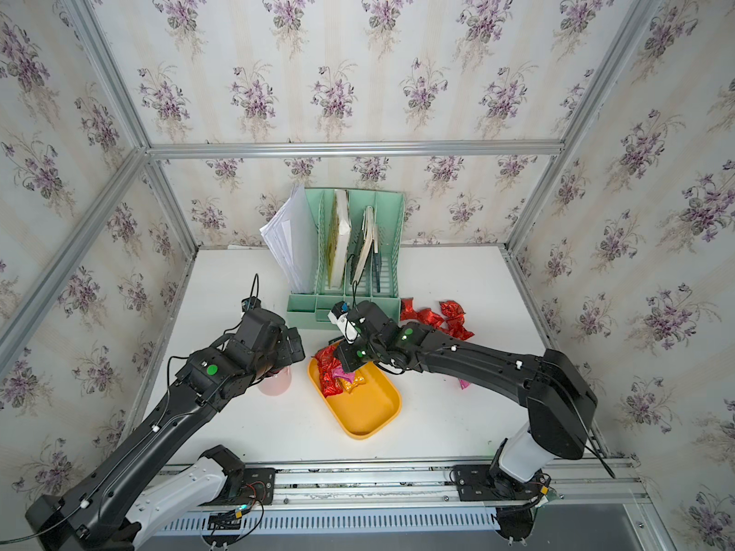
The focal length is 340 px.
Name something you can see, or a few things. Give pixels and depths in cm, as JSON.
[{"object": "white book in organizer", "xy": [341, 224], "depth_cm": 91.0}, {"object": "dark notebooks in organizer", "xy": [366, 244], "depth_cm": 97.7}, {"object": "white paper stack", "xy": [291, 233], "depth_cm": 92.0}, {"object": "aluminium front rail", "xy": [575, 480], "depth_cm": 76.5}]
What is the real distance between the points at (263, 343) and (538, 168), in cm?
100.2
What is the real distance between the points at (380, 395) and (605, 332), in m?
0.60
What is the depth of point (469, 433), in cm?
82.4
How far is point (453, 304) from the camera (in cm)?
102.9
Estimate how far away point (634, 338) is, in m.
0.78
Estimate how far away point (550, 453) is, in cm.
48.4
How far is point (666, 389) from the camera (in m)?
0.70
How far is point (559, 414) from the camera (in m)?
0.43
